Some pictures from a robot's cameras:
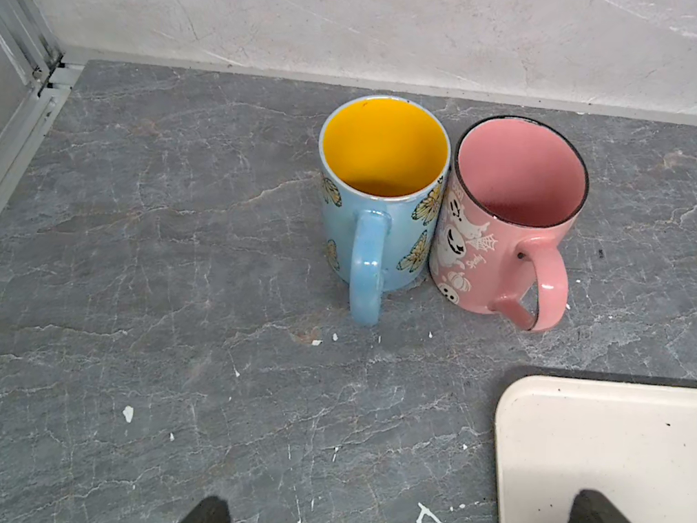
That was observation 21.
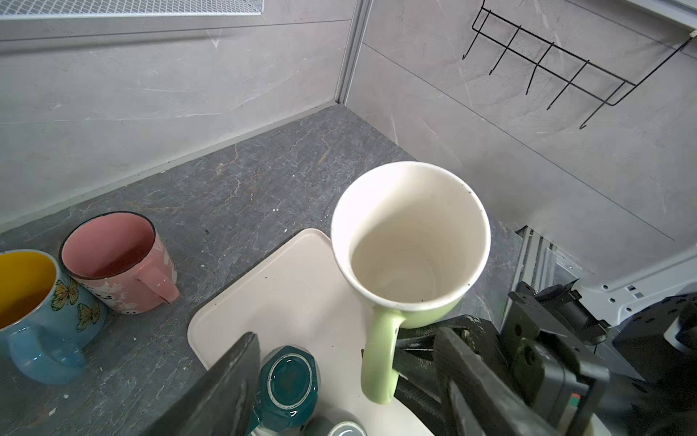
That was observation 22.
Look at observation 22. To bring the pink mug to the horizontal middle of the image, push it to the right.
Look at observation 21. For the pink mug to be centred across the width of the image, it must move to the left.
